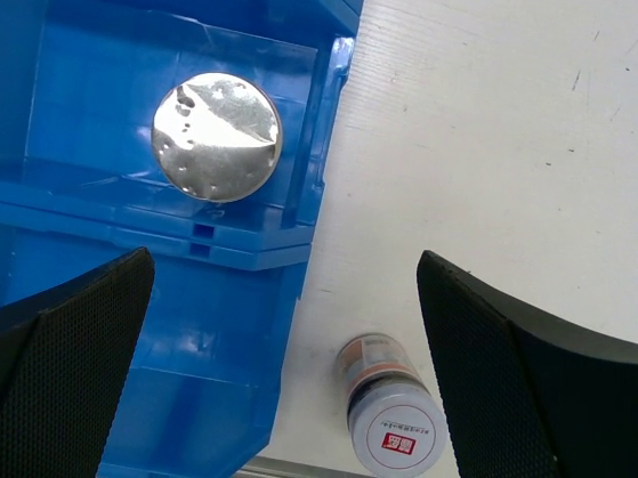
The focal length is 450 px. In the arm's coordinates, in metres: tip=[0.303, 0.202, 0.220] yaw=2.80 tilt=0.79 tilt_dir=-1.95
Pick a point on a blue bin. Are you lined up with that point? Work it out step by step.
Blue bin: pixel (70, 27)
Where the gripper would land if lowered straight down: (285, 208)
Offset right in the picture ≈ -0.160 m
Offset up in the picture ≈ 0.133 m
Picture right, in the arm's axes = (cos(yaw), sin(yaw)) = (cos(2.80), sin(2.80)) = (-0.942, 0.335)
Picture up, in the arm's axes = (-sin(yaw), cos(yaw)) = (-0.335, -0.942)
Move = offset right × picture right + offset up × picture up = -0.160 × (-0.942, 0.335) + 0.133 × (-0.335, -0.942) = (0.106, -0.179) m
Goal = tip + move = (0.303, 0.202) + (0.106, -0.179) = (0.409, 0.023) m
Length of the move = √(0.106² + (-0.179)²) = 0.208 m
Lined up (within 0.02 m)? 0.208 ≥ 0.02, so no
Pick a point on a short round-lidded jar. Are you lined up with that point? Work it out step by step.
Short round-lidded jar: pixel (217, 127)
Where the gripper would land if lowered straight down: (285, 208)
Offset right in the picture ≈ -0.030 m
Offset up in the picture ≈ 0.049 m
Picture right, in the arm's axes = (cos(yaw), sin(yaw)) = (cos(2.80), sin(2.80)) = (-0.942, 0.335)
Picture up, in the arm's axes = (-sin(yaw), cos(yaw)) = (-0.335, -0.942)
Move = offset right × picture right + offset up × picture up = -0.030 × (-0.942, 0.335) + 0.049 × (-0.335, -0.942) = (0.012, -0.056) m
Goal = tip + move = (0.303, 0.202) + (0.012, -0.056) = (0.315, 0.146) m
Length of the move = √(0.012² + (-0.056)²) = 0.057 m
Lined up (within 0.02 m)? 0.057 ≥ 0.02, so no
